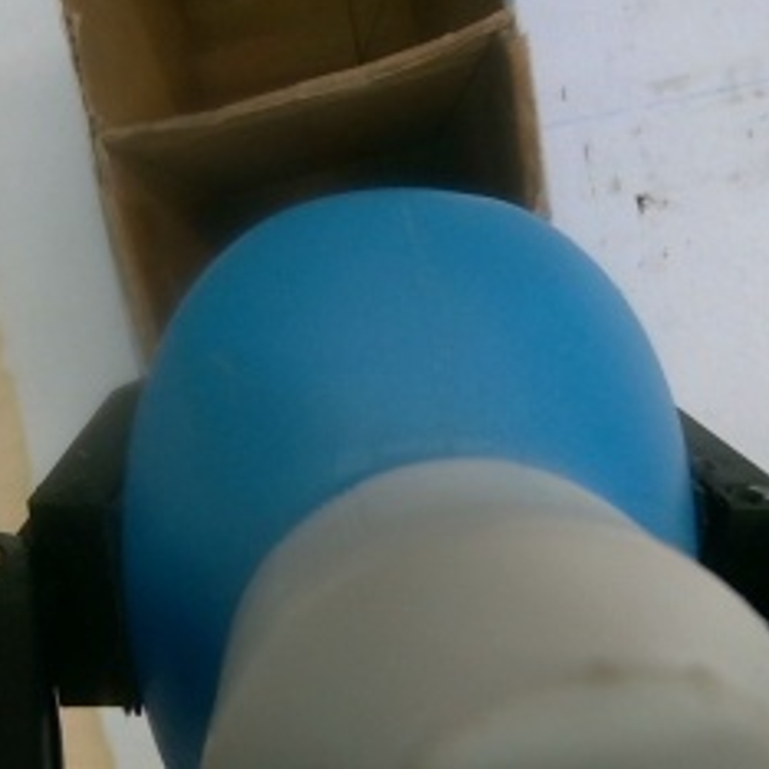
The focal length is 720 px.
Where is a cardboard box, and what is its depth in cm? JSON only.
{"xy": [412, 83], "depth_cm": 17.0}
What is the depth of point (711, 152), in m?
0.307
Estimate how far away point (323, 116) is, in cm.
18.0
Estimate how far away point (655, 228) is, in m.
0.313
